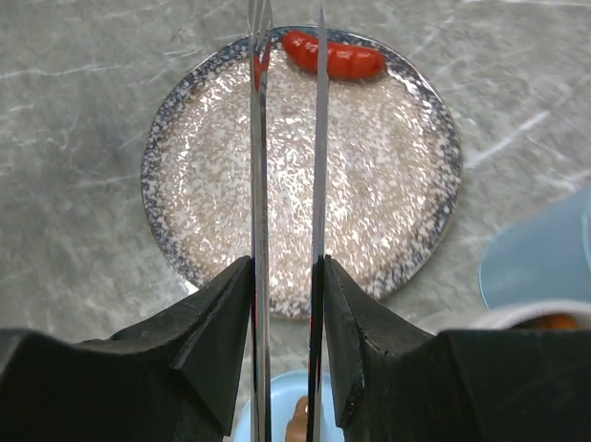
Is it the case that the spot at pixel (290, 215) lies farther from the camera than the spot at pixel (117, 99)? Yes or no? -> No.
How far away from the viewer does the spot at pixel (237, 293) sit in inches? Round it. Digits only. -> 5
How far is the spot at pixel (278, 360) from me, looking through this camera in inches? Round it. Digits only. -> 12
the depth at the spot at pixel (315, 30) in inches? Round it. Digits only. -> 14
